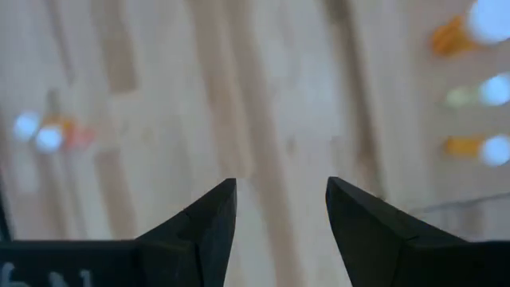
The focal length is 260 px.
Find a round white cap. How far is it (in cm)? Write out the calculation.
Location: (495, 152)
Opposite edges: (495, 136), (495, 166)
Size in the image = 166 − 136 = 30 px
Real size ≈ 2.8 cm
Depth = focal length × real size ÷ size in the image = 260 × 2.8 ÷ 30 = 24.3 cm
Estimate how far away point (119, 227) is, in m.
0.37
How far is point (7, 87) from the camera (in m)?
0.36
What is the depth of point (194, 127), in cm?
35.5
